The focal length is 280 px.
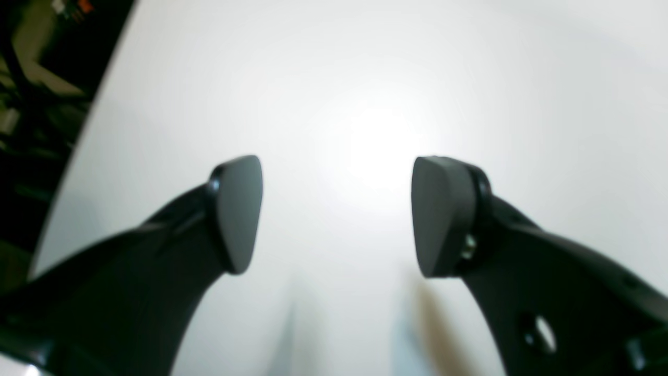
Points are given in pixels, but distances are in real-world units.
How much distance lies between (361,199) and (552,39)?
0.19 meters

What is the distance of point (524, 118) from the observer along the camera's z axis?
0.669 ft

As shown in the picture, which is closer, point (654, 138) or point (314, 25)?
point (654, 138)

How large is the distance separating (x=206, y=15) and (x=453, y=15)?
26.4 cm

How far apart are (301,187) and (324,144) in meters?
0.04

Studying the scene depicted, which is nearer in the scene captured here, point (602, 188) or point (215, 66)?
point (602, 188)

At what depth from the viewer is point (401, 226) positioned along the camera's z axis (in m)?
0.20

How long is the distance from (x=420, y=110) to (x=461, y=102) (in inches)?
1.23

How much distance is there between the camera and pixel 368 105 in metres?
0.24

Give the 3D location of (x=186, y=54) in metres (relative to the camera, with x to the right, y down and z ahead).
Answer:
(-0.166, -0.149, 0.306)

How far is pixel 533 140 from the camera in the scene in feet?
0.65

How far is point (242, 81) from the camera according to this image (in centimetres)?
27.5

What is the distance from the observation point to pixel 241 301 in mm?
207

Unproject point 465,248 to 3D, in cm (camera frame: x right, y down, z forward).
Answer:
(3.5, 1.6, 7.8)

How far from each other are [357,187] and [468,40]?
6.09 inches

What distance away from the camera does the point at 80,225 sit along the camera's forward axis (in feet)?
0.86

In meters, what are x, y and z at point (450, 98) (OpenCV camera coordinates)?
(0.086, -0.072, 0.221)

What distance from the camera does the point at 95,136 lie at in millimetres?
295

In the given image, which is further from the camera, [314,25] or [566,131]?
[314,25]

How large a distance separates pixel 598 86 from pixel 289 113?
23.4 cm

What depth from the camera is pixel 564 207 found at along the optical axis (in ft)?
0.59
